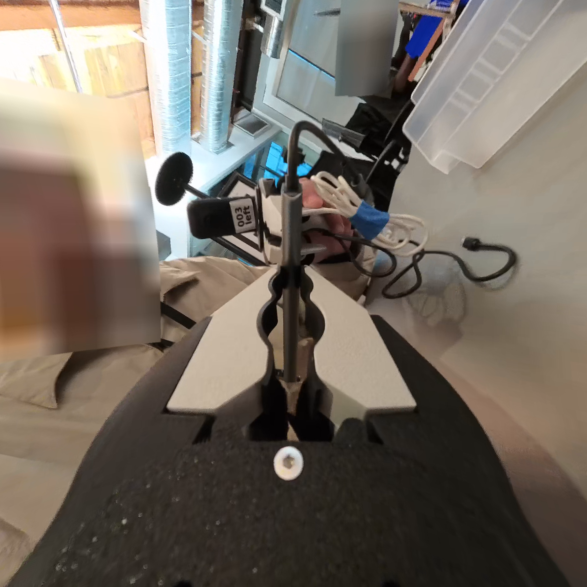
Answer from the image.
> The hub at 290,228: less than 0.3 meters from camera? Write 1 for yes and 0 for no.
1
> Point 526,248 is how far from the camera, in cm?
about 16.6 centimeters
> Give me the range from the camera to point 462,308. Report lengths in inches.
about 7.5 inches
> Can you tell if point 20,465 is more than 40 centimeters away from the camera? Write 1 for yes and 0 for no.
0
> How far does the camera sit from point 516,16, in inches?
about 7.9 inches
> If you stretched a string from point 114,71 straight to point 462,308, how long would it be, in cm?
about 384.2 centimeters
